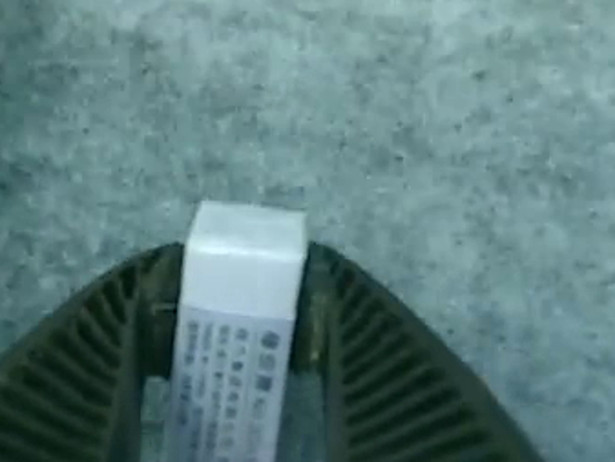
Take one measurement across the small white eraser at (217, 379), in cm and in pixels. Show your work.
Real size ≈ 1.6 cm
Opposite edges: (171, 373), (283, 389)
Size in the image = √((283 − 171)² + (389 − 373)²) = 113 px
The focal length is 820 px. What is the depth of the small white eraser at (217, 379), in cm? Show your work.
Depth = focal length × real size ÷ size in the image = 820 × 1.6 ÷ 113 = 11.6 cm
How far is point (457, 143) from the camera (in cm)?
14.1
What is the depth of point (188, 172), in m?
0.146
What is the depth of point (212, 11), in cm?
14.1
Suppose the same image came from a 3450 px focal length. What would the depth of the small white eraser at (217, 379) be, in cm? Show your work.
Depth = focal length × real size ÷ size in the image = 3450 × 1.6 ÷ 113 = 48.8 cm
